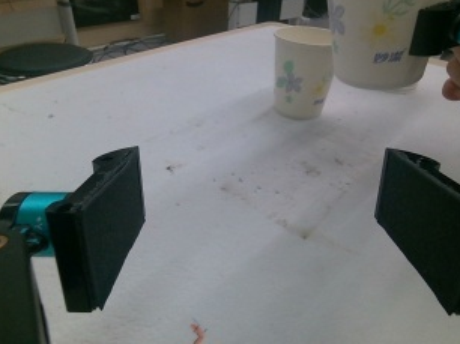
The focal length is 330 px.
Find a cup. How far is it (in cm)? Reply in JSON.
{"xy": [302, 66], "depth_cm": 31.0}
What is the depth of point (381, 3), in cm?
16.3
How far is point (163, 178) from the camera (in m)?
0.26
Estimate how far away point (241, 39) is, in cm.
59.5
